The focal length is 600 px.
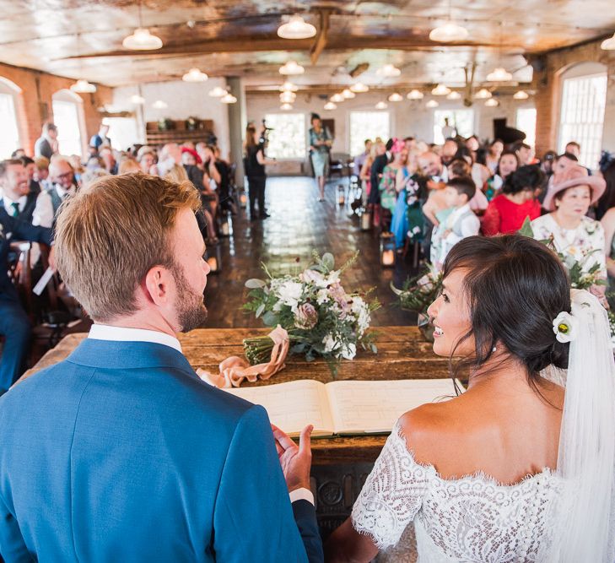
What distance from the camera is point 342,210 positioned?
39.4 feet

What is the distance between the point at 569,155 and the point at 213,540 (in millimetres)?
6548

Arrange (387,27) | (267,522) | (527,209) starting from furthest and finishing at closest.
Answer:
(387,27) → (527,209) → (267,522)

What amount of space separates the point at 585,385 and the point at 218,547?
802 millimetres

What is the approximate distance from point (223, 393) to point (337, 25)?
9.89 meters

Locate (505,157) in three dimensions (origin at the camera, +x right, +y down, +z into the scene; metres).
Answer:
(2.46, -1.54, 7.40)

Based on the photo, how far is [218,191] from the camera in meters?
9.93

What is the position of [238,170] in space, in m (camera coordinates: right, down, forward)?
(-1.86, -2.97, 16.05)

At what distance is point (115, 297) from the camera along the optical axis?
95cm

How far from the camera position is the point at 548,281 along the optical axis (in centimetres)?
121

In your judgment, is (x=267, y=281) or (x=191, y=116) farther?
(x=191, y=116)

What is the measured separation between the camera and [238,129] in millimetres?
15836

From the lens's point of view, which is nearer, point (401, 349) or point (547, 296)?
point (547, 296)

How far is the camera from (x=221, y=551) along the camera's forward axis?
0.90 m

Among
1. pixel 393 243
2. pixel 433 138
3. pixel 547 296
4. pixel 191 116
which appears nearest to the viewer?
pixel 547 296

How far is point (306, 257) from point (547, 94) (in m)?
7.71

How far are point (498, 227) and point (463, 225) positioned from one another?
1.41 ft

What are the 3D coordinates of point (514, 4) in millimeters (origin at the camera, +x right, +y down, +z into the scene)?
(2700, -3614, 7789)

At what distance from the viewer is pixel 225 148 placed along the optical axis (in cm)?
1573

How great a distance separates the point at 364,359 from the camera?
2.20 metres

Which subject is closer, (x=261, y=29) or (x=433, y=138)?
(x=261, y=29)

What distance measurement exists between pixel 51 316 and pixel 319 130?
31.3ft

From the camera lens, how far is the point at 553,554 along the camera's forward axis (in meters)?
1.25
